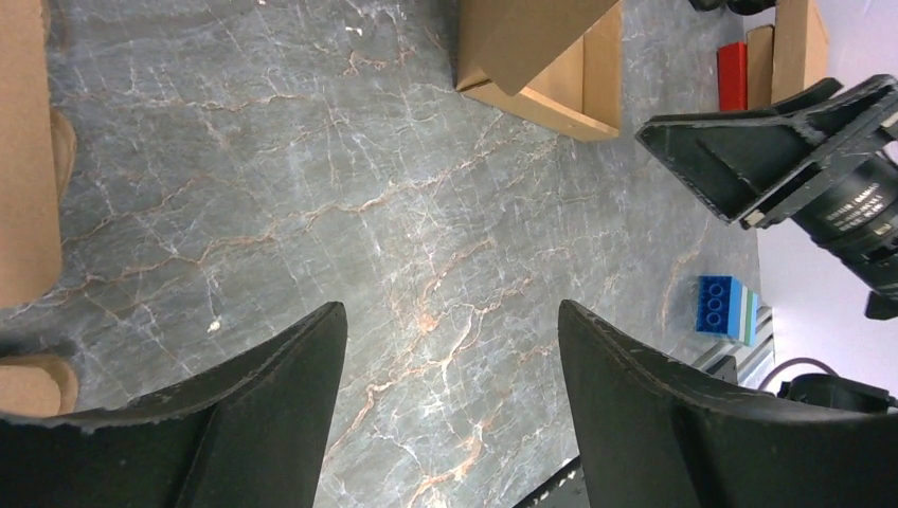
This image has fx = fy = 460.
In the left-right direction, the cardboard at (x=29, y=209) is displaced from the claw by 10.8 cm to the left.
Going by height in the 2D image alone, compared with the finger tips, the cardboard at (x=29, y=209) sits higher.
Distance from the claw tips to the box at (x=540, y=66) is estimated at 14.3 cm.
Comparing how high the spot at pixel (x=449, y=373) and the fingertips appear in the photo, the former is lower.
